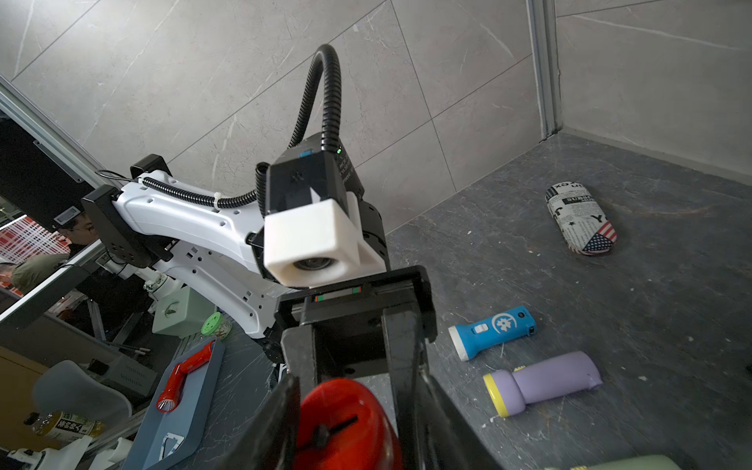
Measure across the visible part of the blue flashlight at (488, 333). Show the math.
Actual size: about 11.5 cm
Edges: (454, 345), (533, 318)
Size in the image = sqrt((533 - 454)^2 + (345 - 318)^2) = 83 px
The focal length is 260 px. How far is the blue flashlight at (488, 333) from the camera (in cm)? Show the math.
Distance from the camera = focal length * actual size / size in the image = 260 * 11.5 / 83 = 36.0 cm
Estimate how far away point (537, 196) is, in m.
0.549
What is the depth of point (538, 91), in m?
0.656
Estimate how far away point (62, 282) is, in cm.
62.6
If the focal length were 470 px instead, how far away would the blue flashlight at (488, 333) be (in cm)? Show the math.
Distance from the camera = focal length * actual size / size in the image = 470 * 11.5 / 83 = 65.1 cm
